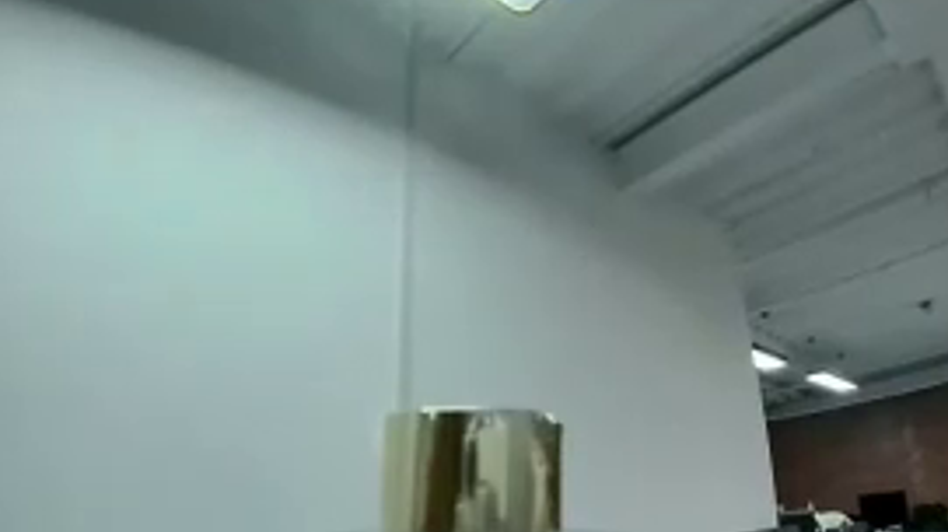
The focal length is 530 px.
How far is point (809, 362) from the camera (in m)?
4.989
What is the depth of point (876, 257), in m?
3.089
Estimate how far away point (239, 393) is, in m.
0.971
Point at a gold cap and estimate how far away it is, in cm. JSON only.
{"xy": [463, 474], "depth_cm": 7.8}
